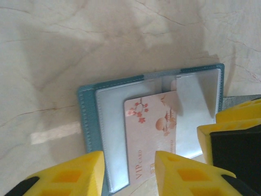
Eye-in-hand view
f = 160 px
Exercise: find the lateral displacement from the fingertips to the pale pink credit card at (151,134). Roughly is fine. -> Close to 2 centimeters to the right.
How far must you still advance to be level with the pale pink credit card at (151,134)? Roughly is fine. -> 5 centimeters ahead.
